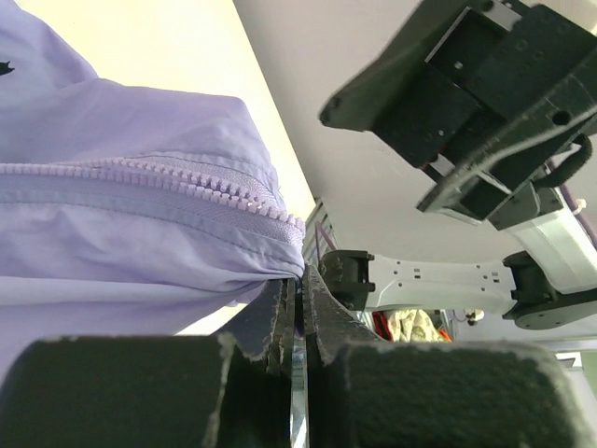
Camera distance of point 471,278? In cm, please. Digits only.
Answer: 47.6
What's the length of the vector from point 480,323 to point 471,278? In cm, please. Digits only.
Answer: 206.4
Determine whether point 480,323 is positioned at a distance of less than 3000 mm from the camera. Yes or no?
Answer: Yes.
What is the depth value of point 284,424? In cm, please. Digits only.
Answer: 6.7
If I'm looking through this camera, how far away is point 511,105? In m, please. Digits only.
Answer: 0.189
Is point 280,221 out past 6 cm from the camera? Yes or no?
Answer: Yes.
